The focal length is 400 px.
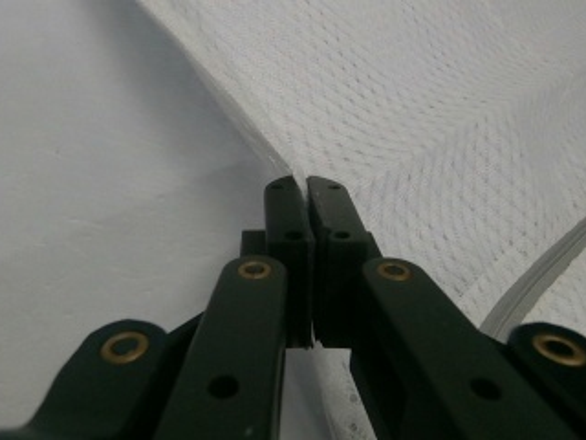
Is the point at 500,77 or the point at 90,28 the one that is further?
the point at 500,77

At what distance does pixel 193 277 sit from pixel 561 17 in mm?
285

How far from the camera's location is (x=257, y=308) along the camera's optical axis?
6.7 cm

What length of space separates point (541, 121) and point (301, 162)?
0.496ft

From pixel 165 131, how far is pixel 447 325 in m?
0.10

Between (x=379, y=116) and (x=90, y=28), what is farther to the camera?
(x=379, y=116)

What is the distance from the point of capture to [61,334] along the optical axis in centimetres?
9.1

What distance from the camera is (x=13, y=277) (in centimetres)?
9.1

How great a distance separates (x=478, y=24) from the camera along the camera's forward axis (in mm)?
215

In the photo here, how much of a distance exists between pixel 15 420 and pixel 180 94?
97mm

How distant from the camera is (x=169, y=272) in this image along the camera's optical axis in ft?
0.35

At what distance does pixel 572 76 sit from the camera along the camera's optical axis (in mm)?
237

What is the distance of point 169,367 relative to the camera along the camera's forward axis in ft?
0.20

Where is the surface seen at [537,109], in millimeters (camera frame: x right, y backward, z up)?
(126, -209, 57)

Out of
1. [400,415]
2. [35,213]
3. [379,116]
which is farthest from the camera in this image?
[379,116]

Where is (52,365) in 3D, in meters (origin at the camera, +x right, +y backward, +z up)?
(-0.055, -0.088, -0.034)

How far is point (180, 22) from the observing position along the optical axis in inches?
5.29
